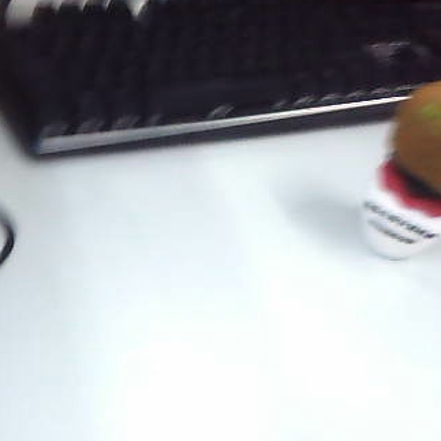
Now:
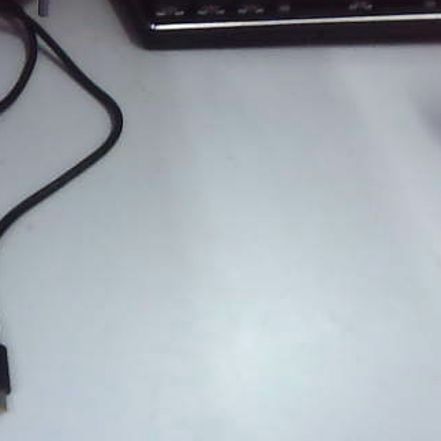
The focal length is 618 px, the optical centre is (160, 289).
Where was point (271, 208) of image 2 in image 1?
[150, 301]
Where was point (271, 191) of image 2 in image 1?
[150, 286]
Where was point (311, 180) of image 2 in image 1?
[185, 272]
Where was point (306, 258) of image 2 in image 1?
[182, 345]
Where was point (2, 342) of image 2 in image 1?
out of view
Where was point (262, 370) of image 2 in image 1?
out of view
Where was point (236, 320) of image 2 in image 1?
[122, 409]
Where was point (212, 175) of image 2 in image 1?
[97, 276]
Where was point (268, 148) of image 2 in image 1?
[146, 245]
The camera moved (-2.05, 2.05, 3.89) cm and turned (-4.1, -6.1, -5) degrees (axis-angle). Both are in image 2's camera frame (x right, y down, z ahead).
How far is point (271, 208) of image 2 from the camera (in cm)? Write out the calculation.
Same point in image 1: (150, 301)
Lens distortion: small
Without the rotation = (150, 301) rotated by (4.1, 6.1, 5) degrees = (217, 259)
Parallax in x = 217 − 271 = -54 px
Pixels from centre = 217 − 160 = 57 px
Depth = (focal length × move right − pixels from centre × move ahead) / parallax = (618 × (-2.05) − 57 × 3.89) / (-54) = (-1266.9 − 221.73) / (-54) = -1488.63 / (-54) = 27.6 cm
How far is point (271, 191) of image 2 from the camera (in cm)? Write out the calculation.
Same point in image 1: (150, 286)
Lens distortion: small
Without the rotation = (150, 286) rotated by (4.1, 6.1, 5) degrees = (218, 244)
Parallax in x = 218 − 271 = -53 px
Pixels from centre = 218 − 160 = 58 px
Depth = (focal length × move right − pixels from centre × move ahead) / parallax = (618 × (-2.05) − 58 × 3.89) / (-53) = (-1266.9 − 225.62) / (-53) = -1492.52 / (-53) = 28.2 cm
